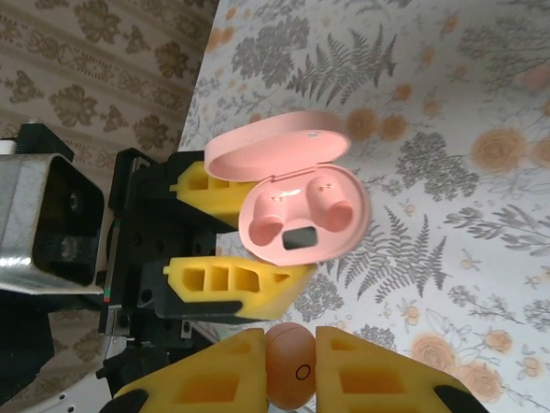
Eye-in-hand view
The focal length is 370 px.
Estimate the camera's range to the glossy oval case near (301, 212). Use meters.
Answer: 0.154 m
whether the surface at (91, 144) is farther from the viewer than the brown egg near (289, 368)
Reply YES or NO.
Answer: YES
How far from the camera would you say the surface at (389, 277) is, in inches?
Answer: 14.3 in
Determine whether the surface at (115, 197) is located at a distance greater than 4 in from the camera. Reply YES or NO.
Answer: YES
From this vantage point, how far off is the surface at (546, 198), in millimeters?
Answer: 287 mm
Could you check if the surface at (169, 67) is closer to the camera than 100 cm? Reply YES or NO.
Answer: YES
